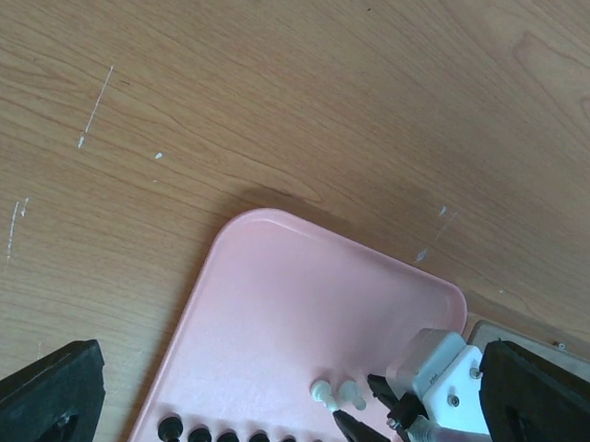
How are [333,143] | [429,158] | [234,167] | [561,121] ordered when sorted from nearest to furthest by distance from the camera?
[234,167] → [333,143] → [429,158] → [561,121]

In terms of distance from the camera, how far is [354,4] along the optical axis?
0.839 feet

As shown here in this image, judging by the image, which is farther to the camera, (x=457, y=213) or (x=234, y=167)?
(x=457, y=213)

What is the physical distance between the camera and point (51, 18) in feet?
0.648

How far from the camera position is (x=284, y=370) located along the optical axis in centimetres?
28.7

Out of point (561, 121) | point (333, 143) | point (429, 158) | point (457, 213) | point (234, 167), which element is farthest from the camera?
point (561, 121)

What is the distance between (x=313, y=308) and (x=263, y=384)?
0.063 meters

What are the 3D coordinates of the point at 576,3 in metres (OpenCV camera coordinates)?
(0.225, -0.174, 0.326)

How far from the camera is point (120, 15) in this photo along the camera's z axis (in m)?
0.209

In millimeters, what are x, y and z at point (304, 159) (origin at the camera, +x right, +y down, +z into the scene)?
(6, -40, 264)

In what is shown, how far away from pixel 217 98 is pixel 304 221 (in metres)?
0.091

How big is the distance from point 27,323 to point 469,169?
1.030ft

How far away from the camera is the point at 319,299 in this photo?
0.941ft

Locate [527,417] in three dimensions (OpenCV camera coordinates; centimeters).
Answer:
(4.4, 3.7, 7.8)

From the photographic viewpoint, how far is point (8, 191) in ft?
0.673

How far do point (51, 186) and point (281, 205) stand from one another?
0.131m

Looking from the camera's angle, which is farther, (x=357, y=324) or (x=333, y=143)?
(x=357, y=324)

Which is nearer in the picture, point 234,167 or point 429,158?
point 234,167

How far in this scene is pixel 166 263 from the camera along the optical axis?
9.59 inches

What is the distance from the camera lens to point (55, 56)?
0.661ft

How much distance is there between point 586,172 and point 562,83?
8.9 cm

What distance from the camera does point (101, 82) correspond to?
0.211 m

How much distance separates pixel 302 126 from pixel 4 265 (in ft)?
0.607
